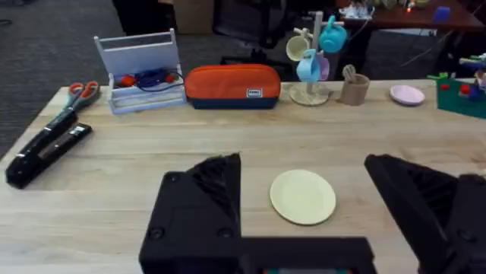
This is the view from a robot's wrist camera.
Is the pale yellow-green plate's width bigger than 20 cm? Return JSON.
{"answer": false}
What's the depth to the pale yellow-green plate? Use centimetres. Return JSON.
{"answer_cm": 49.5}
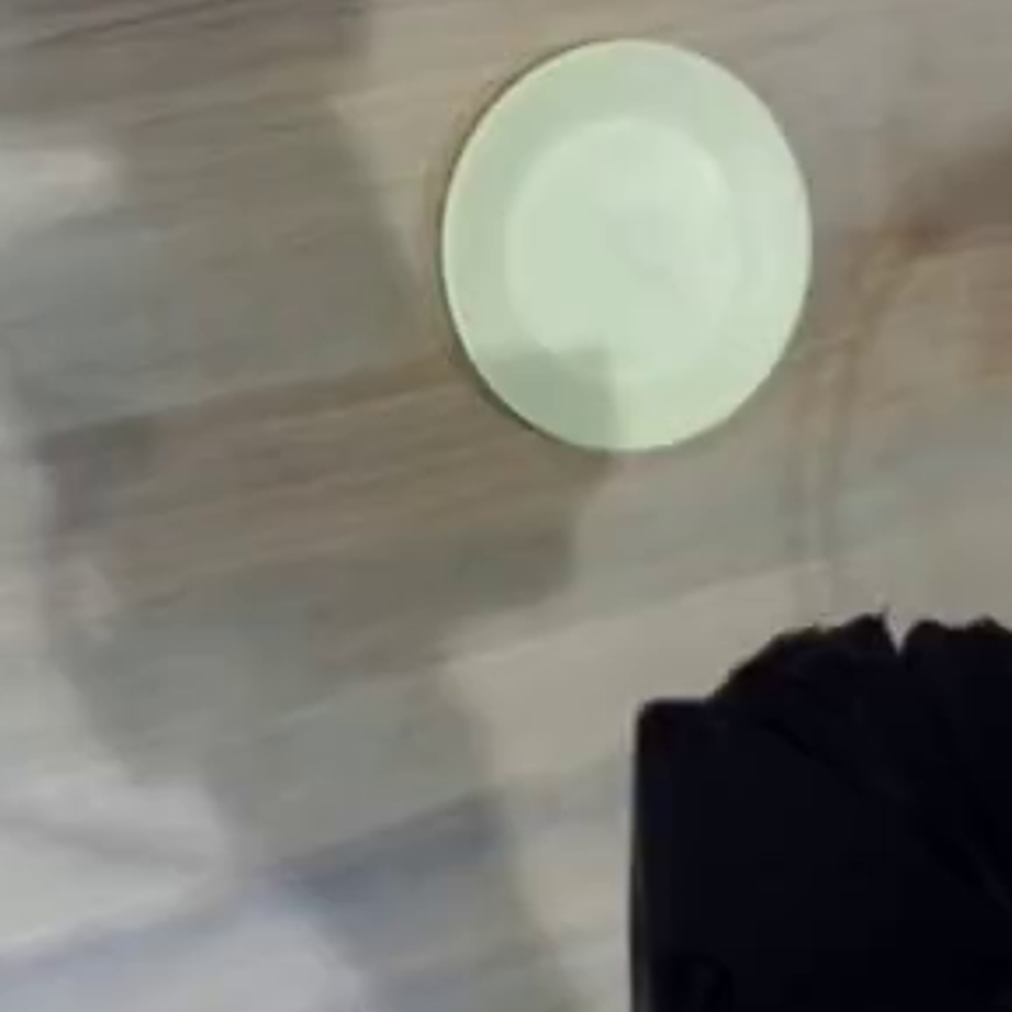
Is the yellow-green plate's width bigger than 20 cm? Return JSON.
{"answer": false}
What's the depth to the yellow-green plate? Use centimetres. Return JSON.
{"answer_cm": 37.1}
